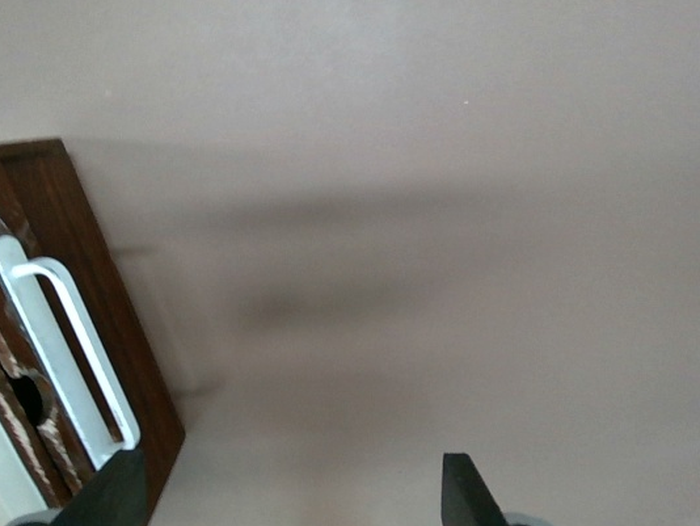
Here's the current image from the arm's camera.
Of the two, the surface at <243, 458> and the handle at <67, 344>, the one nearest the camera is the handle at <67, 344>.
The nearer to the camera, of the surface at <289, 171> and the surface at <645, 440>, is the surface at <289, 171>.
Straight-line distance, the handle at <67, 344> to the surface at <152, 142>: 21.1 cm.
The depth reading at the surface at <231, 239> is 52.6 cm.
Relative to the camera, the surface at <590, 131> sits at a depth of 50.7 cm.
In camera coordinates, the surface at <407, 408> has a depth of 60.4 cm.
